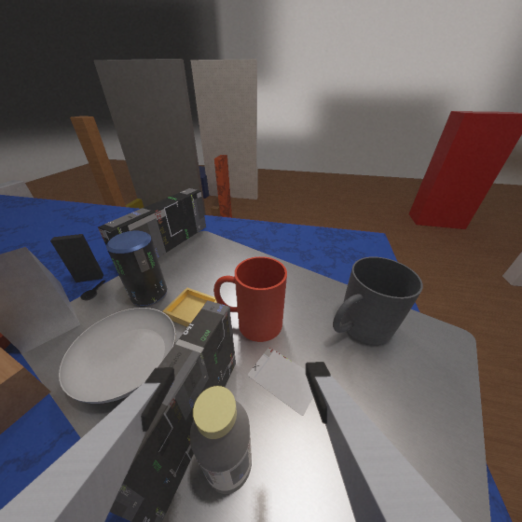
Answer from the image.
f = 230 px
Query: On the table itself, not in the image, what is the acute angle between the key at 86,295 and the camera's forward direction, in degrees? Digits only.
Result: 10
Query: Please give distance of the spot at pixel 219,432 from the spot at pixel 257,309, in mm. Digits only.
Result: 170
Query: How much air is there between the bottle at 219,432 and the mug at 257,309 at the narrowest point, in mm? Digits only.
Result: 124
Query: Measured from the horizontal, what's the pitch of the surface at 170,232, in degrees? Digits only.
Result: 90
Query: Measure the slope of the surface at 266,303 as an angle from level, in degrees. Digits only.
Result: 90
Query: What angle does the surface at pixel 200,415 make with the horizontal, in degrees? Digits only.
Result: 0
